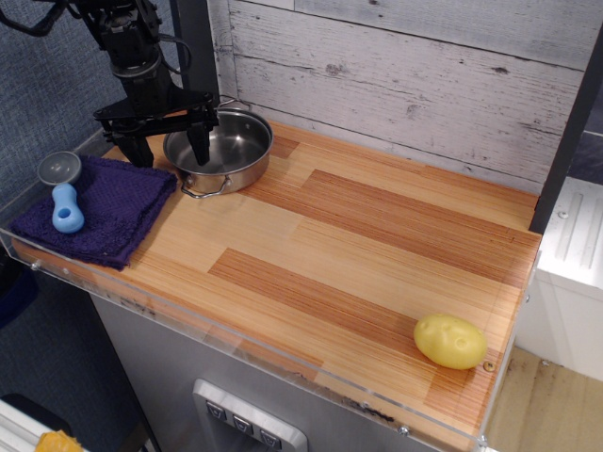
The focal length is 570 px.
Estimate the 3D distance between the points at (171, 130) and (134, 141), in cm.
3.3
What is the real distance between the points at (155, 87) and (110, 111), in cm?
5.6
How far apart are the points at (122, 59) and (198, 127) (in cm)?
8.4
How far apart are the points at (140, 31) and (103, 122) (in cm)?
10.0
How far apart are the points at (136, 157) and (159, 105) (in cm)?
6.2
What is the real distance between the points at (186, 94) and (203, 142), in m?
0.043
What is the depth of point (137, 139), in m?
0.509
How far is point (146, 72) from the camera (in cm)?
44.1
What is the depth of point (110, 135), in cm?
50.0
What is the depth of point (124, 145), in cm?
49.8
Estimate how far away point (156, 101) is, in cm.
46.9
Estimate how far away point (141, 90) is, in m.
0.460
